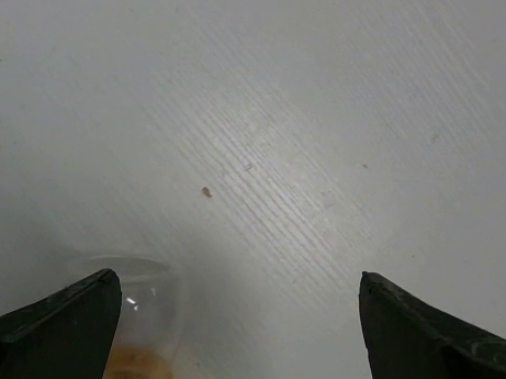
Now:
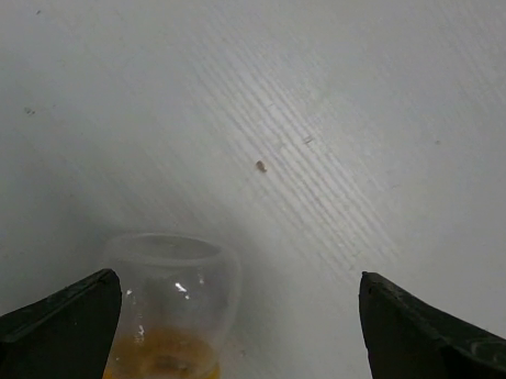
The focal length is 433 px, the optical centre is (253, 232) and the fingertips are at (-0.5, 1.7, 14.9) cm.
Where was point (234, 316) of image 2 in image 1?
[183, 327]
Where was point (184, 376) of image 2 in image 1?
out of view
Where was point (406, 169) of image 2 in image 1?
[339, 190]
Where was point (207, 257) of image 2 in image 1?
[158, 273]
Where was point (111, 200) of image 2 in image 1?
[67, 226]
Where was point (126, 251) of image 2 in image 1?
[82, 270]
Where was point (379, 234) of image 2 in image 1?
[318, 249]
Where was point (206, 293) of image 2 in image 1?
[157, 306]
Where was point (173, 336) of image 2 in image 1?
[126, 348]
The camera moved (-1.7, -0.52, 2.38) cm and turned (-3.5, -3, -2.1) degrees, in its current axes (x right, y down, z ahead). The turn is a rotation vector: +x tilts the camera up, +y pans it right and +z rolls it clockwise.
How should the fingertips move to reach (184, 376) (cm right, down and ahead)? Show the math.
In image 1: out of view, so can't triangulate
Estimated depth ≈ 19.7 cm
Right of the camera = (x - centre x) × depth / focal length = (184 - 253) × 19.7 / 433 = -3.1 cm
Down from the camera = (y - centre y) × depth / focal length = (376 - 232) × 19.7 / 433 = 6.6 cm
Offset = (right, down, depth) - fingertips = (-3.1, 6.6, 19.7) - (-0.5, 1.7, 14.9) = (-2.6, 4.9, 4.8) cm
Is that point where the fingertips would close? no
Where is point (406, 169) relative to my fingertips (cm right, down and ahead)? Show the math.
In image 1: (339, 190)
Lens distortion: small
With the camera's turn undone = (339, 190) rotated by (3.5, 3, 2.1) degrees = (366, 166)
Parallax in x = 366 - 406 = -40 px
Pixels from centre = 366 - 253 = 113 px
Depth = (focal length × move right - pixels from centre × move ahead) / parallax = (433 × (-1.7) - 113 × 2.38) / (-40) = (-736.1 - 268.94) / (-40) = -1005.04 / (-40) = 25.1 cm
Right of the camera = (x - centre x) × depth / focal length = (406 - 253) × 25.1 / 433 = 8.9 cm
Down from the camera = (y - centre y) × depth / focal length = (169 - 232) × 25.1 / 433 = -3.7 cm
Offset = (right, down, depth) - fingertips = (8.9, -3.7, 25.1) - (-0.5, 1.7, 14.9) = (9.4, -5.4, 10.2) cm
Is that point where the fingertips would close? no
